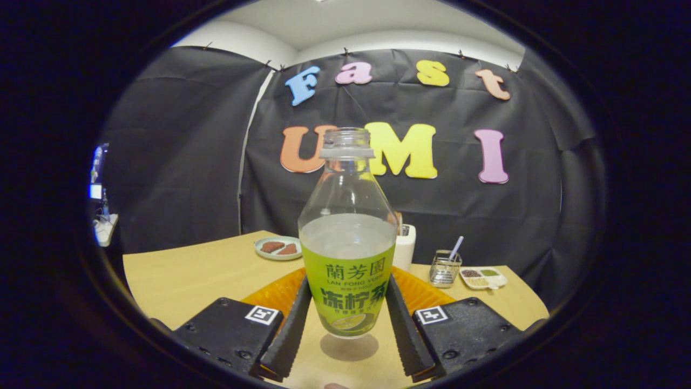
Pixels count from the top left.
From the camera, how far is the point at (313, 98)?
Answer: In this image, the depth of the point at (313, 98) is roughly 84.3 centimeters.
From the camera, how far is the point at (223, 120)?
Answer: In this image, the depth of the point at (223, 120) is roughly 77.0 centimeters.
From the camera, how far is the point at (469, 184)?
Answer: In this image, the depth of the point at (469, 184) is roughly 58.9 centimeters.
From the camera, how far is the point at (256, 225)?
Answer: In this image, the depth of the point at (256, 225) is roughly 94.4 centimeters.
From the camera, how far is the point at (285, 168)?
Answer: In this image, the depth of the point at (285, 168) is roughly 86.9 centimeters.
From the camera, how far is the point at (338, 279)?
Answer: In this image, the depth of the point at (338, 279) is roughly 9.4 centimeters.
How far away from the viewer does the point at (282, 158) sit?
Answer: The range from the camera to the point at (282, 158) is 87.7 centimeters.
